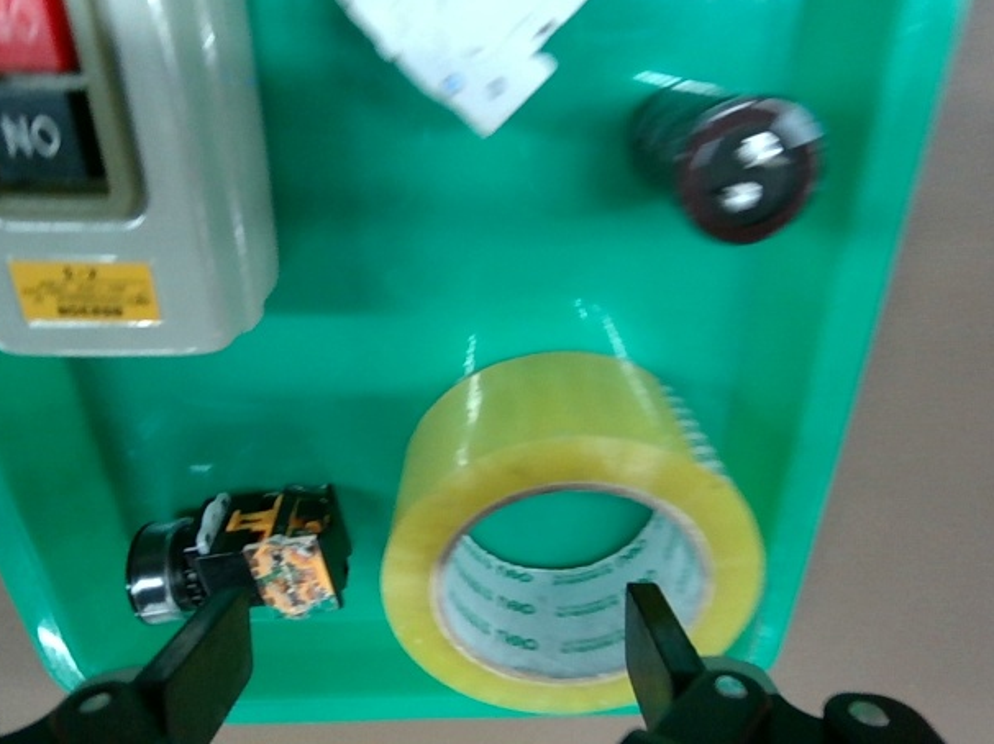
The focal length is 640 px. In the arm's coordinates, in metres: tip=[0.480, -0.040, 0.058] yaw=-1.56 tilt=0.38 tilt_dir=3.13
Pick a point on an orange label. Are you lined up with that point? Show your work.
Orange label: at (296, 577)
Spot straight below the gripper: (443, 557)
Error right in the picture ≈ -0.050 m
Error up in the picture ≈ -0.024 m
Picture right, in the arm's axes = (cos(yaw), sin(yaw)) = (cos(-1.56), sin(-1.56)) = (0.011, -1.000)
Picture up, in the arm's axes = (-sin(yaw), cos(yaw)) = (1.000, 0.011)
Move = error right × picture right + error up × picture up = -0.050 × (0.011, -1.000) + (-0.024) × (1.000, 0.011) = (-0.025, 0.050) m
Goal = tip + move = (0.480, -0.040) + (-0.025, 0.050) = (0.455, 0.010) m
Length of the move = √((-0.025)² + 0.050²) = 0.056 m
Lined up (within 0.02 m)? 0.056 ≥ 0.02, so no
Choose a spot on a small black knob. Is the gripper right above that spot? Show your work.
Small black knob: at (747, 164)
Spot straight below the gripper: (443, 557)
Error right in the picture ≈ 0.065 m
Error up in the picture ≈ 0.106 m
Picture right, in the arm's axes = (cos(yaw), sin(yaw)) = (cos(-1.56), sin(-1.56)) = (0.011, -1.000)
Picture up, in the arm's axes = (-sin(yaw), cos(yaw)) = (1.000, 0.011)
Move = error right × picture right + error up × picture up = 0.065 × (0.011, -1.000) + 0.106 × (1.000, 0.011) = (0.107, -0.064) m
Goal = tip + move = (0.480, -0.040) + (0.107, -0.064) = (0.587, -0.104) m
Length of the move = √(0.107² + (-0.064)²) = 0.125 m
Lined up (within 0.02 m)? 0.125 ≥ 0.02, so no
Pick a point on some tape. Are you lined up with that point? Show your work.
Tape: at (573, 533)
Spot straight below the gripper: (443, 557)
Error right in the picture ≈ 0.044 m
Error up in the picture ≈ -0.035 m, after correcting for the viewing angle (in raw pixels, the point is above the landing spot)
Picture right, in the arm's axes = (cos(yaw), sin(yaw)) = (cos(-1.56), sin(-1.56)) = (0.011, -1.000)
Picture up, in the arm's axes = (-sin(yaw), cos(yaw)) = (1.000, 0.011)
Move = error right × picture right + error up × picture up = 0.044 × (0.011, -1.000) + (-0.035) × (1.000, 0.011) = (-0.035, -0.044) m
Goal = tip + move = (0.480, -0.040) + (-0.035, -0.044) = (0.445, -0.084) m
Length of the move = √((-0.035)² + (-0.044)²) = 0.056 m
Lined up (within 0.02 m)? 0.056 ≥ 0.02, so no
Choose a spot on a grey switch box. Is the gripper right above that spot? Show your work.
Grey switch box: at (95, 171)
Spot straight below the gripper: (443, 557)
Error right in the picture ≈ -0.065 m
Error up in the picture ≈ 0.108 m
Picture right, in the arm's axes = (cos(yaw), sin(yaw)) = (cos(-1.56), sin(-1.56)) = (0.011, -1.000)
Picture up, in the arm's axes = (-sin(yaw), cos(yaw)) = (1.000, 0.011)
Move = error right × picture right + error up × picture up = -0.065 × (0.011, -1.000) + 0.108 × (1.000, 0.011) = (0.107, 0.066) m
Goal = tip + move = (0.480, -0.040) + (0.107, 0.066) = (0.587, 0.026) m
Length of the move = √(0.107² + 0.066²) = 0.126 m
Lined up (within 0.02 m)? 0.126 ≥ 0.02, so no
